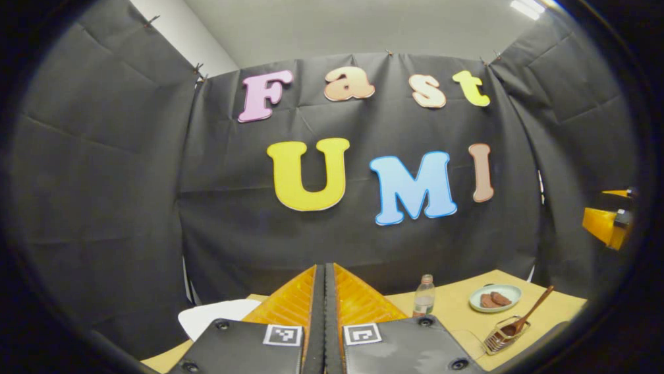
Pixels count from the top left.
Tell me: the spot at pixel (319, 301) or the spot at pixel (268, 277), which is nearer the camera? Reply in plain English.

Looks like the spot at pixel (319, 301).

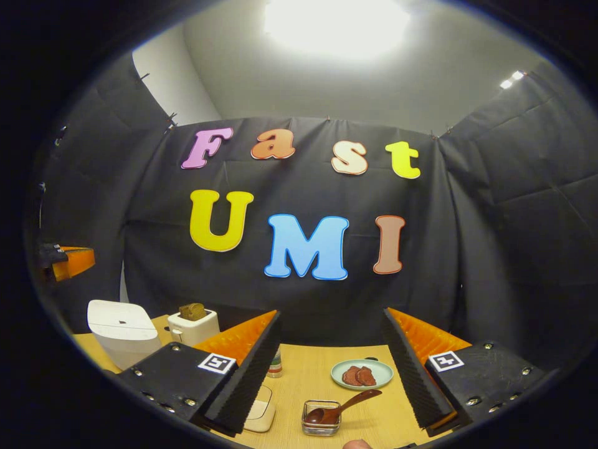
Tell me: the toaster at (192, 325) or the spot at pixel (327, 202), which is nearer the camera? Reply in plain English.

Looks like the toaster at (192, 325).

